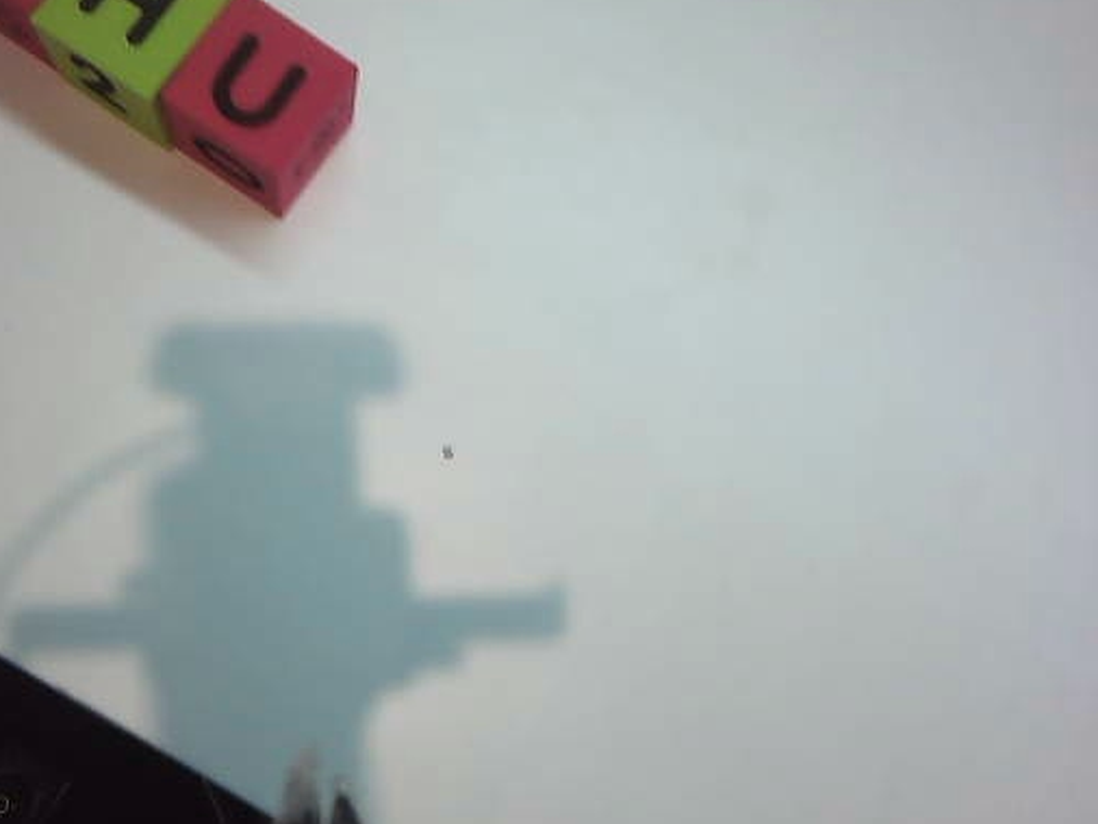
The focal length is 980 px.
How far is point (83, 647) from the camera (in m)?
0.37
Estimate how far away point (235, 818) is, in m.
0.97
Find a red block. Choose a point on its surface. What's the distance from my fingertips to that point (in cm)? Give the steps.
Where the fingertips would meet: at (323, 816), depth ≈ 9.6 cm
Red block: at (261, 98), depth ≈ 34.9 cm
Ahead = object depth - fingertip depth = 34.9 - 9.6 = 25.3 cm
Right of the fingertips ≈ -4.6 cm
Down from the fingertips ≈ -15.5 cm
Straight-line distance = √(ahead² + right² + down²) = √(25.3² + (-4.6)² + (-15.5)²) = 30.0 cm
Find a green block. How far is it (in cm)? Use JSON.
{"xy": [135, 3], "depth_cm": 34.7}
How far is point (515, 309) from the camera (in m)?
0.40
